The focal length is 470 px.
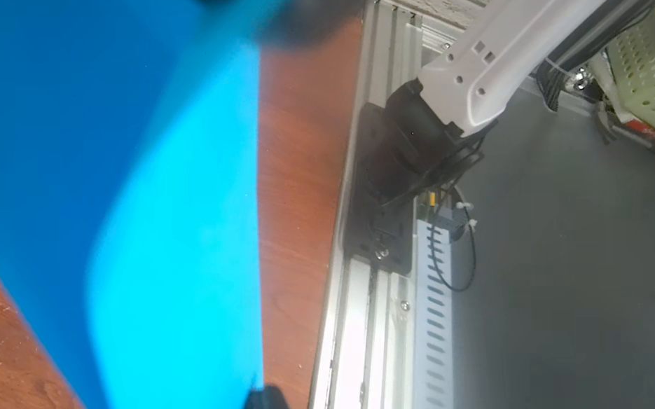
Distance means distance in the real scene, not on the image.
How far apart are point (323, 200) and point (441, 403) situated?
0.201 metres

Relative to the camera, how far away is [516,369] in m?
0.538

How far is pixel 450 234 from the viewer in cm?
57.5

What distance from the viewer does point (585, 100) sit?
0.811 metres

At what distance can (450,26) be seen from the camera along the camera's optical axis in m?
0.737

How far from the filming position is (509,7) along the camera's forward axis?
14.84 inches

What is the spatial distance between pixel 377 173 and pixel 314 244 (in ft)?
0.341

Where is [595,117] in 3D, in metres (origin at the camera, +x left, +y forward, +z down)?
(-0.390, 0.802, -0.131)

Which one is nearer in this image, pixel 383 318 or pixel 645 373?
pixel 383 318

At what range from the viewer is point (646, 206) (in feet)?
2.483

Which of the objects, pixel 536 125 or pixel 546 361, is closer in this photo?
pixel 546 361

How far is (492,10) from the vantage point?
15.27 inches

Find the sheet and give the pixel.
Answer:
[18, 31]

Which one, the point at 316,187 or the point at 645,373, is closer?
the point at 316,187

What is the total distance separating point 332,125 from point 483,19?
214mm

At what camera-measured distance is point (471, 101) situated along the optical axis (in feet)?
1.397

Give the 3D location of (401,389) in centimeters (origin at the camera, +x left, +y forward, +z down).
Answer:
(-5.9, 47.0, 15.1)

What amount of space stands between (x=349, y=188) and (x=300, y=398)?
21.0 centimetres
